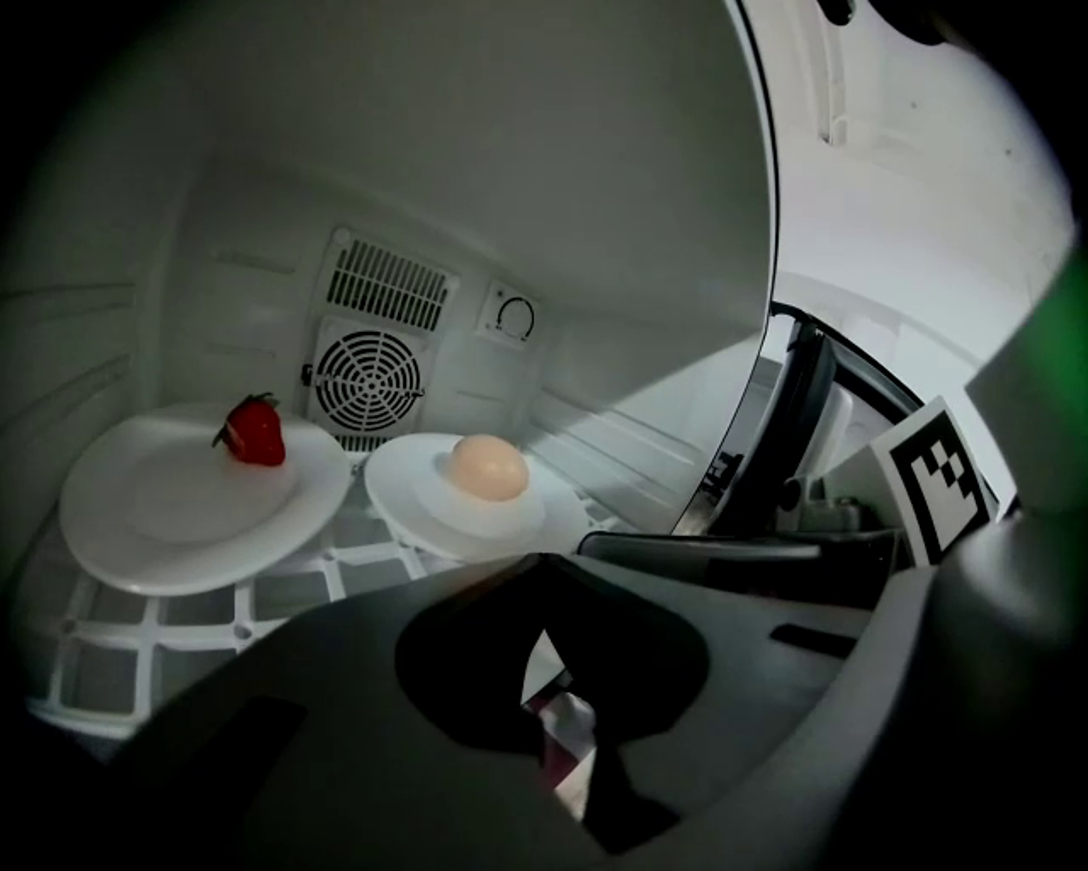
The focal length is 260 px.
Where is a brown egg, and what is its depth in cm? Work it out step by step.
Position in the image: (488, 466)
Endpoints: (453, 449), (526, 486)
Span in the image = sqrt((526 - 453)**2 + (486 - 449)**2) = 82 px
True span ~ 5.5 cm
Distance = focal length * true span / span in the image = 260 * 5.5 / 82 = 17.4 cm
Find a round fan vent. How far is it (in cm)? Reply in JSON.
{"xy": [368, 373], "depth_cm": 16.6}
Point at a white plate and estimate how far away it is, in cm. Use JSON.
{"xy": [417, 516], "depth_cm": 12.8}
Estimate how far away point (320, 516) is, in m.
0.084
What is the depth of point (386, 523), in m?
0.114
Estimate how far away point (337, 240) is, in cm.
11.9
